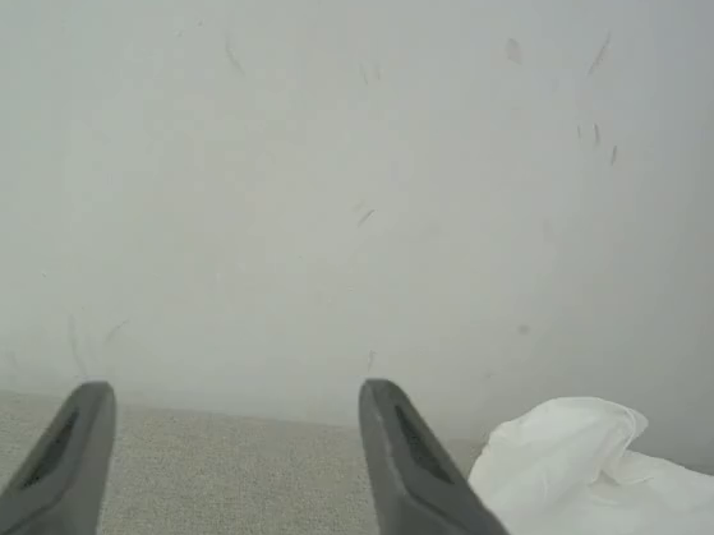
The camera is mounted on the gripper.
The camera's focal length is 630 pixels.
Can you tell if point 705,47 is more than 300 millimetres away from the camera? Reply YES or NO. YES
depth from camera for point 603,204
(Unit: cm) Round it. about 53 centimetres
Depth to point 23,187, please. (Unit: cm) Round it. about 48 centimetres
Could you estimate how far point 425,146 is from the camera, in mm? about 503 millimetres
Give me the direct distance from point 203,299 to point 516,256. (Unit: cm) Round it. about 26 centimetres
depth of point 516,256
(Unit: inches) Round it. about 21 inches
